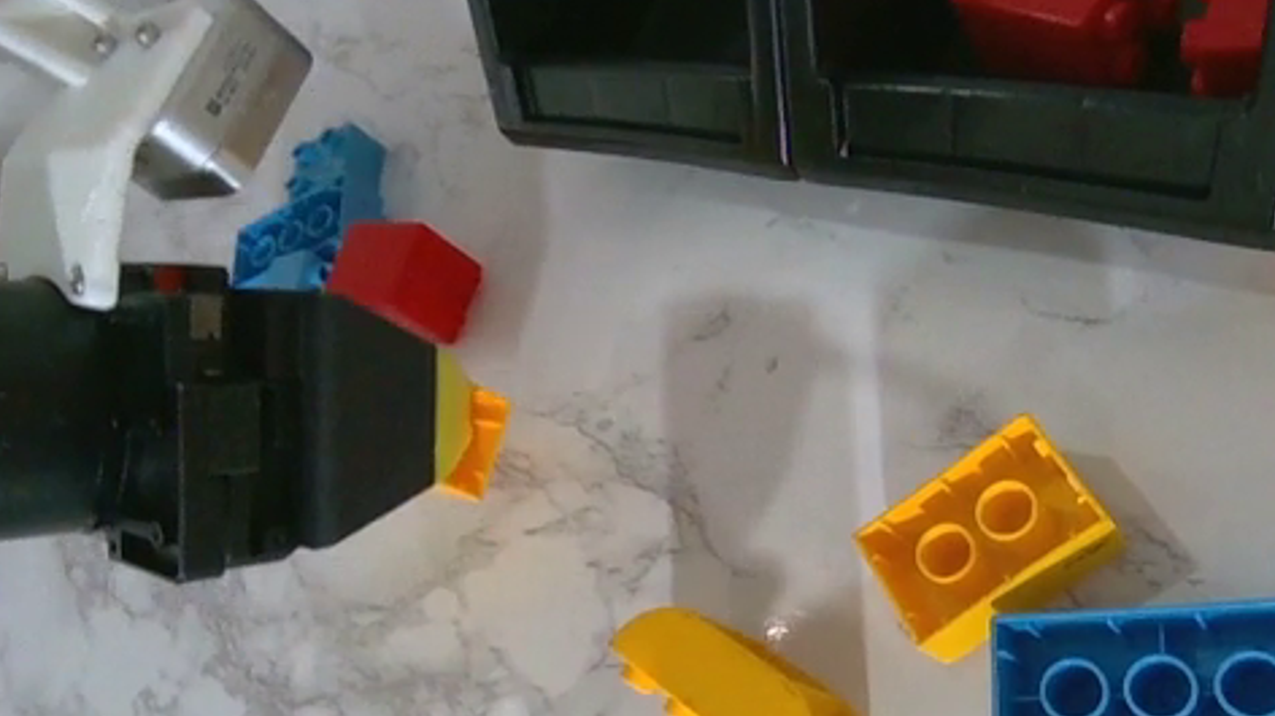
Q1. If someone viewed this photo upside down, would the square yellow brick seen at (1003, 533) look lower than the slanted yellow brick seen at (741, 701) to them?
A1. yes

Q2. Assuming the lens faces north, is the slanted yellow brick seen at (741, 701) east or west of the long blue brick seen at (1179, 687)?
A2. west

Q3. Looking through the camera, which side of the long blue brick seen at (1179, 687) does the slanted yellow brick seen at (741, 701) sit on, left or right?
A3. left

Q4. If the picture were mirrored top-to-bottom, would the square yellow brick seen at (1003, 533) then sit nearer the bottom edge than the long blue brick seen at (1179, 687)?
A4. yes

